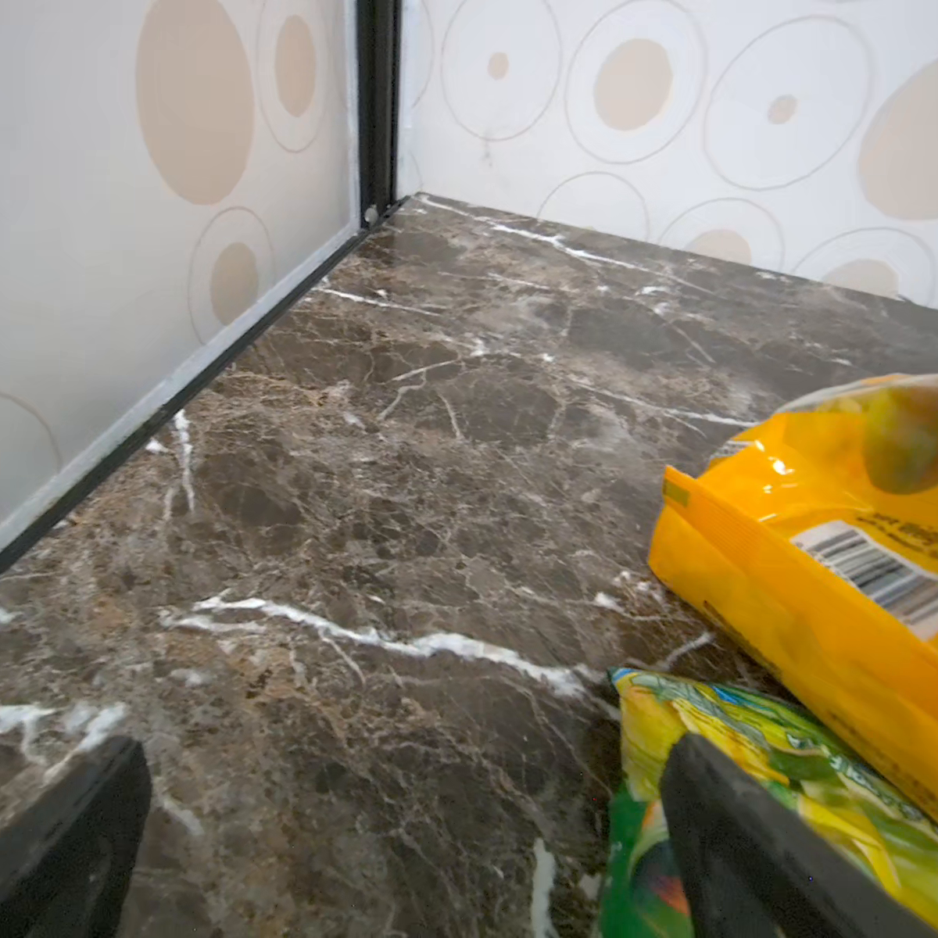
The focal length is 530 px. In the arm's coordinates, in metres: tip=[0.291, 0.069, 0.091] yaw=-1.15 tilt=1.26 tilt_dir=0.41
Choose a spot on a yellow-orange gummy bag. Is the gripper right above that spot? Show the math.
Yellow-orange gummy bag: at (913, 538)
Where the gripper would land: (385, 877)
Gap right in the image: about 0.163 m
Gap up in the image: about 0.071 m
Image right, in the arm's axes = (cos(yaw), sin(yaw)) = (cos(-1.15), sin(-1.15)) = (0.408, -0.913)
Image up, in the arm's axes = (-sin(yaw), cos(yaw)) = (0.913, 0.408)
Move = gap right * image right + gap up * image up = 0.163 * (0.408, -0.913) + 0.071 * (0.913, 0.408) = (0.131, -0.120) m
Goal = tip + move = (0.291, 0.069) + (0.131, -0.120) = (0.422, -0.051) m
Distance to move = sqrt(0.131^2 + (-0.120)^2) = 0.178 m
Lined up (within 0.02 m)? 0.178 >= 0.02, so no
